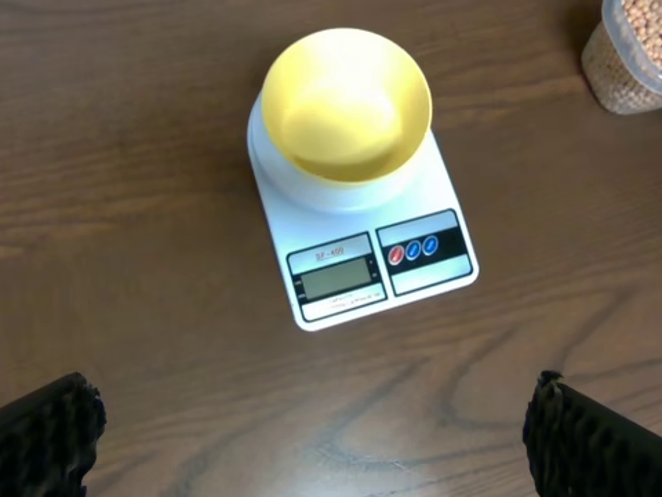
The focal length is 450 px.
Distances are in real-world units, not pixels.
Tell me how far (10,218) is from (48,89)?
0.398 ft

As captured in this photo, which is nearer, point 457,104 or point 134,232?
point 134,232

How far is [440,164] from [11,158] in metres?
0.362

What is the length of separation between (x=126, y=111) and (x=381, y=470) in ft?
1.193

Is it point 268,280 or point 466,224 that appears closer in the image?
point 268,280

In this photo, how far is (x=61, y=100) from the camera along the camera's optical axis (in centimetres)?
38.5

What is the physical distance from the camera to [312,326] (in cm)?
34.1

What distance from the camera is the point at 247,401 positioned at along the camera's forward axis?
340 mm

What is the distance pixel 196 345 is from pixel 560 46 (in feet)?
1.418

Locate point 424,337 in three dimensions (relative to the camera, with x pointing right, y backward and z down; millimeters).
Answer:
(74, -361, 71)

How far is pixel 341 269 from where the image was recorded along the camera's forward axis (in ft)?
1.145

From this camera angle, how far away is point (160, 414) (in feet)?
1.091

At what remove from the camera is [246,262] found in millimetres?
364

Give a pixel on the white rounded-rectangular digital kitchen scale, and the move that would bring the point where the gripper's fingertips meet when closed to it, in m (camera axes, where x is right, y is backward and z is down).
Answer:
(342, 262), offset (0.013, -0.255, -0.022)

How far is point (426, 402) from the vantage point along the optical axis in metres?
0.349

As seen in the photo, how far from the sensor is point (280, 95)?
0.332 metres

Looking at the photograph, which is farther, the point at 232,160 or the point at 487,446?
the point at 232,160

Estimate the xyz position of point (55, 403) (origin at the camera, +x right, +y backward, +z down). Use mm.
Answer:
(-49, -78, 28)
